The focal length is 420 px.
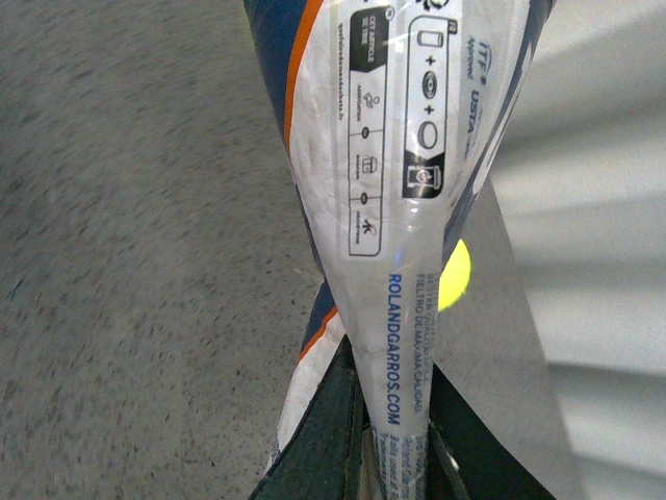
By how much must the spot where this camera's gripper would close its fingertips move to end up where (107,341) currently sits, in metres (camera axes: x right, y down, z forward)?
(-0.109, 0.016, 0.084)

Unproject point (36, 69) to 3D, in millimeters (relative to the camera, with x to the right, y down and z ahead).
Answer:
(-127, -80, 176)

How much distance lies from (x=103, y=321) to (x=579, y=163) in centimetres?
41.1

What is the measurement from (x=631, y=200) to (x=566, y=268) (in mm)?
109

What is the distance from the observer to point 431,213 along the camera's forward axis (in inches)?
2.46

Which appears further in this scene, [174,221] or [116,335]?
[174,221]

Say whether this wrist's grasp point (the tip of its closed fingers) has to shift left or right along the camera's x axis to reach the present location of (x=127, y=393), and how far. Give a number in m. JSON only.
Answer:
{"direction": "left", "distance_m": 0.102}

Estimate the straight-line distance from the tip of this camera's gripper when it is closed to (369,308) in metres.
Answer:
0.036

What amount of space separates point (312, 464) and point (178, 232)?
171mm

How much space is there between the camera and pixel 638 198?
36.0 centimetres

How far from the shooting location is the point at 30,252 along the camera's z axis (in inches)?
6.68

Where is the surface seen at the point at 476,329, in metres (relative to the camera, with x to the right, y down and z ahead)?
(0.135, 0.071, 0.391)

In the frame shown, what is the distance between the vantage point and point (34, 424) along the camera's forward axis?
0.165 m

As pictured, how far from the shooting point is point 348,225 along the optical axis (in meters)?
0.065

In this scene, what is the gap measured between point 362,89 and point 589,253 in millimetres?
446

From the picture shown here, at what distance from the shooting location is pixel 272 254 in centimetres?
24.5

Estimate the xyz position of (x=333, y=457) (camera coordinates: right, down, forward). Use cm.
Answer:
(0.0, 3.1, 6.3)

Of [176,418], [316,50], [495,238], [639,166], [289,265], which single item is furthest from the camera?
[495,238]

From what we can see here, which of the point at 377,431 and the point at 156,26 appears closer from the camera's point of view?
the point at 377,431

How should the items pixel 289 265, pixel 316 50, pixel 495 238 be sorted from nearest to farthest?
pixel 316 50, pixel 289 265, pixel 495 238

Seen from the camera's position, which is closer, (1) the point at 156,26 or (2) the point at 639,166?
(1) the point at 156,26

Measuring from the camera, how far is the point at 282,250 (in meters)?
0.250

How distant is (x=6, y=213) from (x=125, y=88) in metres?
0.079

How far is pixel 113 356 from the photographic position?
0.185 metres

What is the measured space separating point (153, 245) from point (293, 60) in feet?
0.521

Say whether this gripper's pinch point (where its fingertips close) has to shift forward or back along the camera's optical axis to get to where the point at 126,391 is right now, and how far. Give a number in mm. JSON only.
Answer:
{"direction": "forward", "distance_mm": 87}

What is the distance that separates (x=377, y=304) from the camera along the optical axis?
0.217 feet
